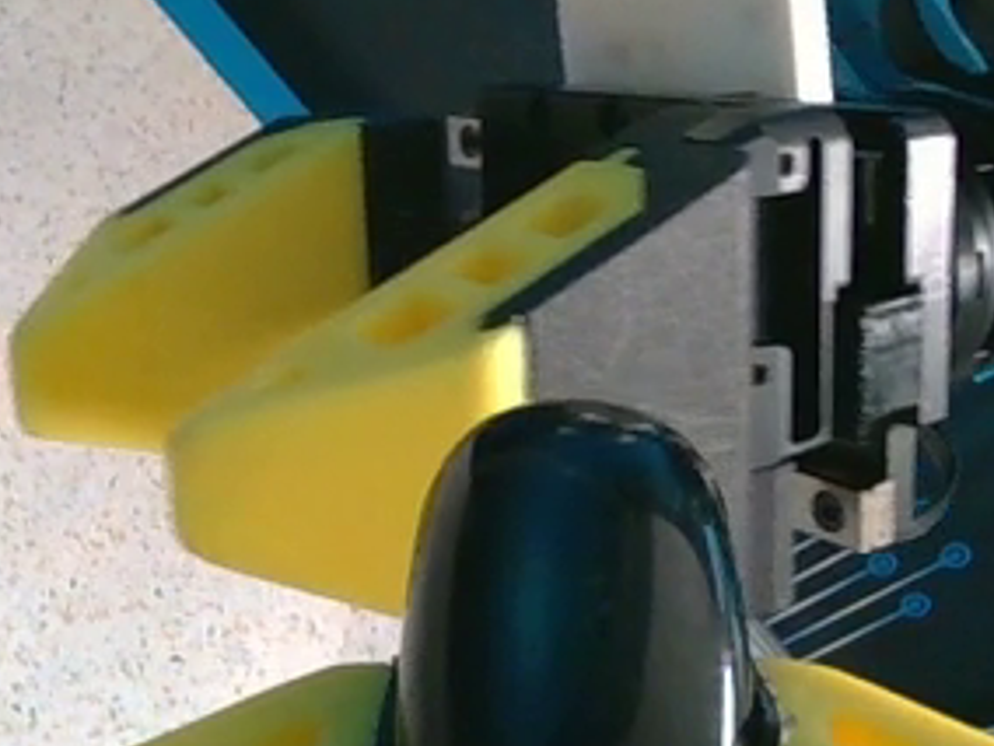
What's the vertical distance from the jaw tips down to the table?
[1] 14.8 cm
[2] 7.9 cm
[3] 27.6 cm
3

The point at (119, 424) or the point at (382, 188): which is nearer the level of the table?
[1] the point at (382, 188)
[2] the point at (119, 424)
2

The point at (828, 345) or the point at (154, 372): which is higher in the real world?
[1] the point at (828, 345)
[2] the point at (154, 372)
1

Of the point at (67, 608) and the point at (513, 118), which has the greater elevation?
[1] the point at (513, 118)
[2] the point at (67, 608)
1

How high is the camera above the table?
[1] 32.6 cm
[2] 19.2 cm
1

